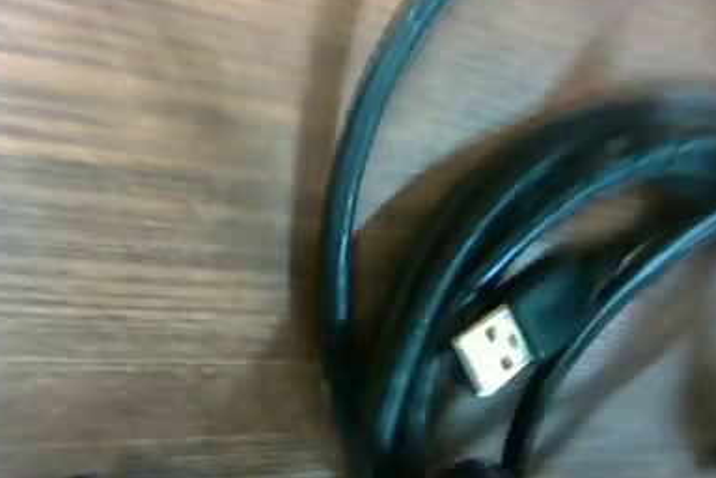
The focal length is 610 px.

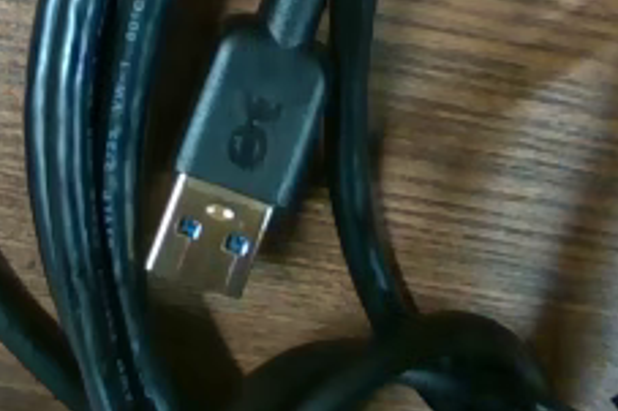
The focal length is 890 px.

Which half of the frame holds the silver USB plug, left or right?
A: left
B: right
A: left
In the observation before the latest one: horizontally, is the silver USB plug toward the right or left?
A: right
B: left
A: right
